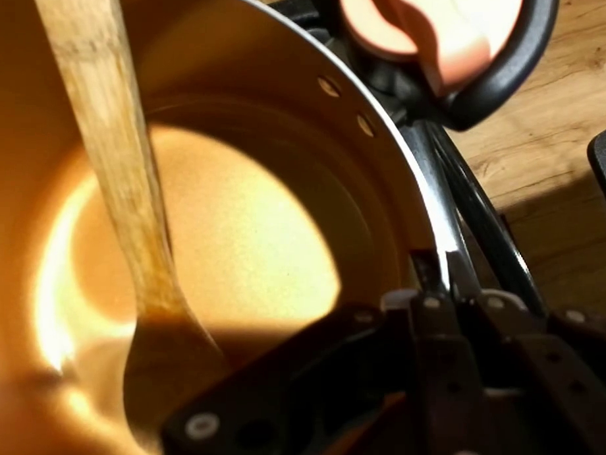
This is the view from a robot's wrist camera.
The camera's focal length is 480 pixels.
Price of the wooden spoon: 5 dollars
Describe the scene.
A pot with a shiny copper-coloured interior is seen from above, with a wooden utensil resting inside it. Dark mechanical gripper parts cover the bottom of the view, and a wood-grain surface shows at the right.
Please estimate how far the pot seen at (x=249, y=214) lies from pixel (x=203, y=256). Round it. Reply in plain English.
Measured point to point, the pot seen at (x=249, y=214) and pixel (x=203, y=256) are 1 inch apart.
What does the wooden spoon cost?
5 dollars
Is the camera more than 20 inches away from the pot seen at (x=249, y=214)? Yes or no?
no
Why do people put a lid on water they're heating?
A lid traps heat so the water boils sooner.
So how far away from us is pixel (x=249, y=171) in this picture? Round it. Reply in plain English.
Seen from the camera, pixel (x=249, y=171) lies at a depth of 8 inches.
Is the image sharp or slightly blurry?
Slightly blurry
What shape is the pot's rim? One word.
Round
